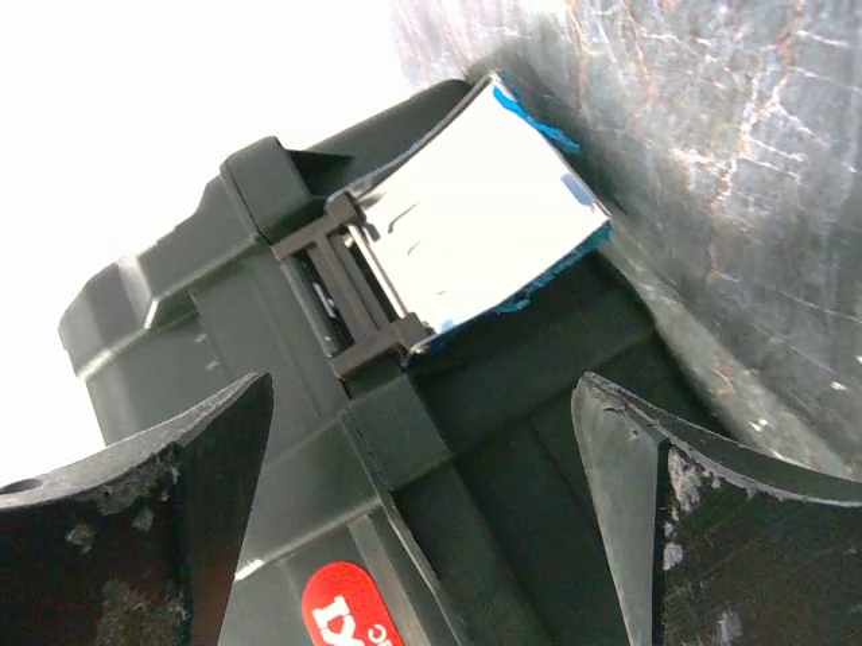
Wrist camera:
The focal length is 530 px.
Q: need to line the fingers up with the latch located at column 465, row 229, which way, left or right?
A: right
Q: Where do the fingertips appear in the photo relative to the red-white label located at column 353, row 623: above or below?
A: above
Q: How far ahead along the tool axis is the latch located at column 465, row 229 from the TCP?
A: 6 cm
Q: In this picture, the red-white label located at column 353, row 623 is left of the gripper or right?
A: left
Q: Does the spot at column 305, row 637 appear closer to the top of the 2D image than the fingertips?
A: no
